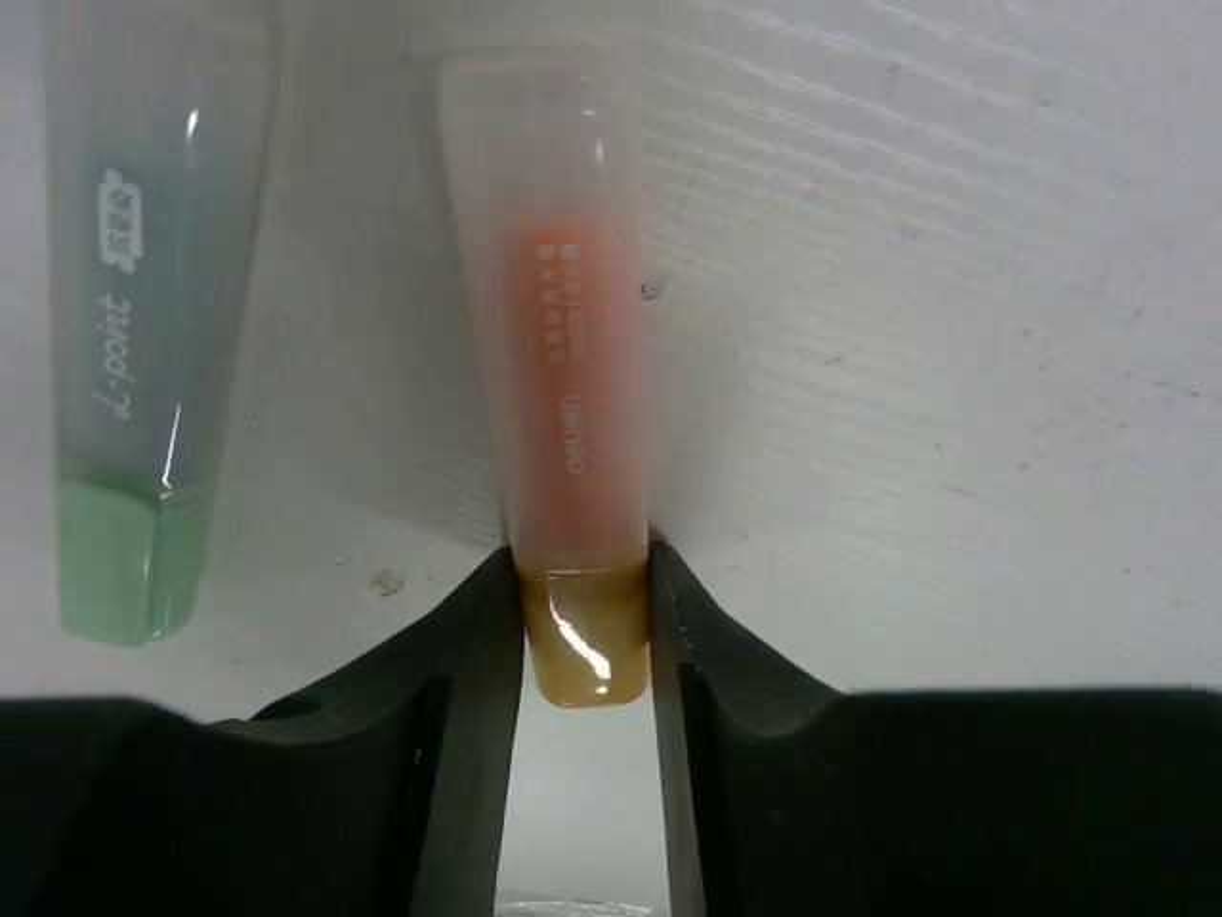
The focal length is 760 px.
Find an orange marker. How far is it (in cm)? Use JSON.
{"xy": [541, 157], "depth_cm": 9.7}
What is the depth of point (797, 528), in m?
0.146
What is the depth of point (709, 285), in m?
0.114
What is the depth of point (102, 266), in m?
0.105
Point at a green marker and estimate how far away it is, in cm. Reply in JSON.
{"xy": [159, 85], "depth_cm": 9.5}
